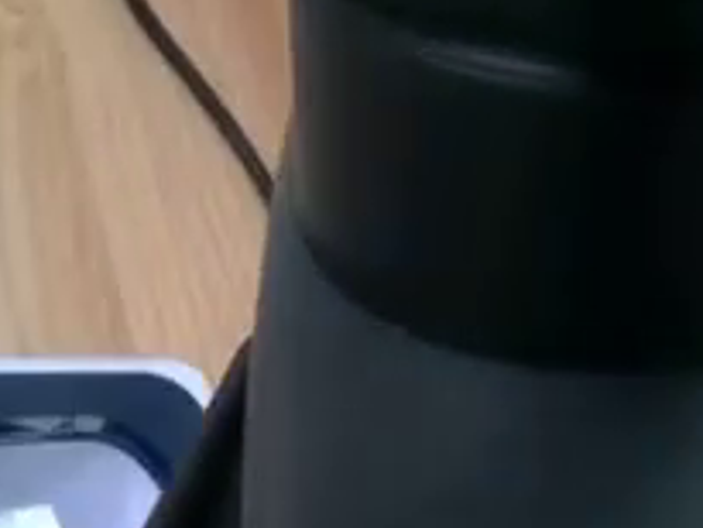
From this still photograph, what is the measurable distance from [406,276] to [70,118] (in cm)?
28.0

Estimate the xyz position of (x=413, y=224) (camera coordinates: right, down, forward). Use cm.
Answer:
(0.3, -0.2, 6.2)

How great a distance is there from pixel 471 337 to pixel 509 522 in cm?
1.2

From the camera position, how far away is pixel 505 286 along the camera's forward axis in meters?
0.06

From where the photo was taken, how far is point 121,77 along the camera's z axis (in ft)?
1.16

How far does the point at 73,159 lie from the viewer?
1.060 feet

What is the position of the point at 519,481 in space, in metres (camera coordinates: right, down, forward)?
(0.009, 0.012, 0.059)

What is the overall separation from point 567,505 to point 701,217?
0.66 inches

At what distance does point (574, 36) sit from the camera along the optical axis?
0.05 metres

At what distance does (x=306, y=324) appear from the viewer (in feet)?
0.22

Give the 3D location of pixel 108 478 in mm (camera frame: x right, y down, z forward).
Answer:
(-42, 37, 195)

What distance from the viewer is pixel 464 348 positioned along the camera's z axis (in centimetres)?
6.5

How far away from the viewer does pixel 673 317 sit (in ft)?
0.20

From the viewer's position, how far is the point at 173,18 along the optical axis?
1.272ft

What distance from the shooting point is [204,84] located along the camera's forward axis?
379 millimetres
